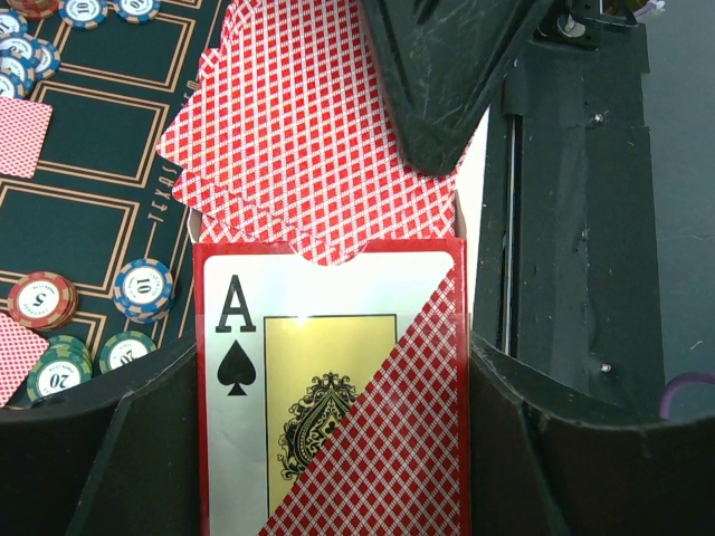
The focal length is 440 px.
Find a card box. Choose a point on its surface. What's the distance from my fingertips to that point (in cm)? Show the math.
Where the fingertips would meet: pixel (340, 323), depth ≈ 14.9 cm
Card box: pixel (330, 391), depth ≈ 10.2 cm
Forward = object depth - fingertip depth = 10.2 - 14.9 = -4.7 cm
Right of the fingertips ≈ -0.1 cm
Down from the fingertips ≈ 1.0 cm
Total distance = √(forward² + right² + down²) = √((-4.7)² + (-0.1)² + 1.0²) = 4.8 cm
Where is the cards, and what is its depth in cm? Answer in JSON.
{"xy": [303, 134], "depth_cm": 11.2}
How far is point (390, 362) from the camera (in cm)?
10.3
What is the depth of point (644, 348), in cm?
37.5
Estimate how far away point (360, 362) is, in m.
0.10
